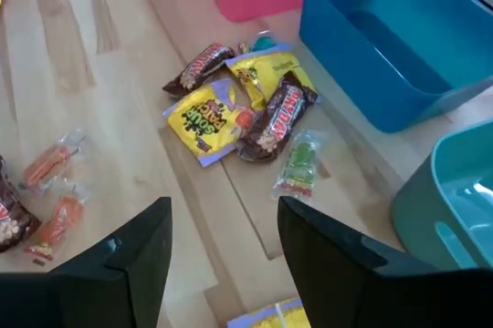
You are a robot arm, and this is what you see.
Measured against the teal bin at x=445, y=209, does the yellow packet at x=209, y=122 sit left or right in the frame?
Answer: Left
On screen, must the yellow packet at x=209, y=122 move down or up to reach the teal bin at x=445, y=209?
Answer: Down
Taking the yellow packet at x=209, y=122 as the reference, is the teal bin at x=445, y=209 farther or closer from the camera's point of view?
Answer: Closer
